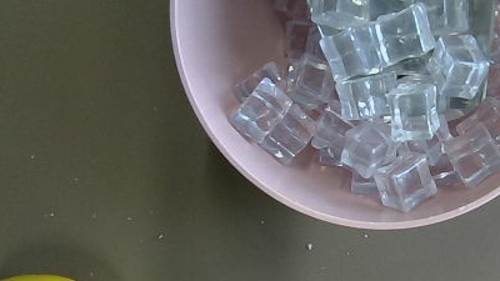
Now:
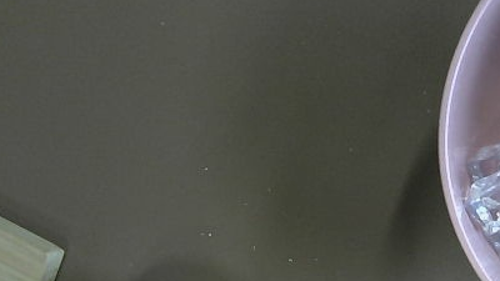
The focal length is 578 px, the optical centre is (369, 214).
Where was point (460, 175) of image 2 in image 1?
[224, 98]
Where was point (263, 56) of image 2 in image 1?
[56, 44]
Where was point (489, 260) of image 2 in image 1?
[256, 160]
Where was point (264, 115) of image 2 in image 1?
[71, 96]
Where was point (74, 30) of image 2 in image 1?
out of view
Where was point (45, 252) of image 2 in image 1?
out of view
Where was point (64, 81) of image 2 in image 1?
out of view
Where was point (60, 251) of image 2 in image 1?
out of view
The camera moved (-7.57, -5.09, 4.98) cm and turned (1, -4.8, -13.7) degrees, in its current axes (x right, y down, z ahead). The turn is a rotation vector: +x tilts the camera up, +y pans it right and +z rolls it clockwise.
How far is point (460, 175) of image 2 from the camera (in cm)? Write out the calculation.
Same point in image 1: (224, 98)
Lens distortion: small
Without the rotation = (224, 98) rotated by (-1, 4.8, 13.7) degrees = (304, 85)
Parallax in x = 304 - 460 = -156 px
Pixels from centre = 304 - 369 = -65 px
Depth = (focal length · move right - pixels from centre · move ahead) / parallax = (578 · (-7.57) - (-65) · 4.98) / (-156) = (-4375.46 - (-323.7)) / (-156) = -4051.76 / (-156) = 26.0 cm
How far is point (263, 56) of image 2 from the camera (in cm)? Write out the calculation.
Same point in image 1: (56, 44)
Lens distortion: small
Without the rotation = (56, 44) rotated by (-1, 4.8, 13.7) degrees = (162, 0)
Parallax in x = 162 - 263 = -101 px
Pixels from centre = 162 - 369 = -207 px
Depth = (focal length · move right - pixels from centre · move ahead) / parallax = (578 · (-7.57) - (-207) · 4.98) / (-101) = (-4375.46 - (-1030.86)) / (-101) = -3344.6 / (-101) = 33.1 cm
